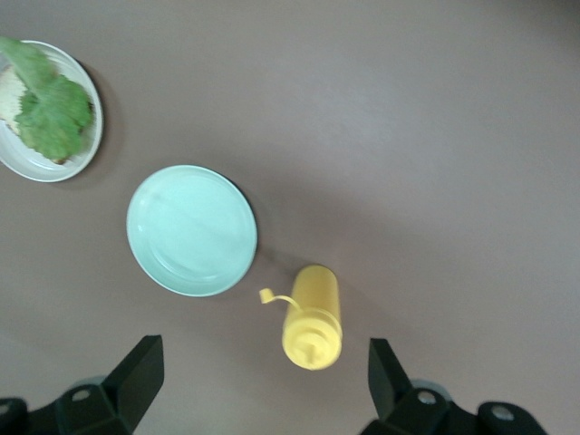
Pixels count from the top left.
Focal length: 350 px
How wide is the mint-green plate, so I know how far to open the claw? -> 0.198 m
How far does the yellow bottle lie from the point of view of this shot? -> 0.365 m
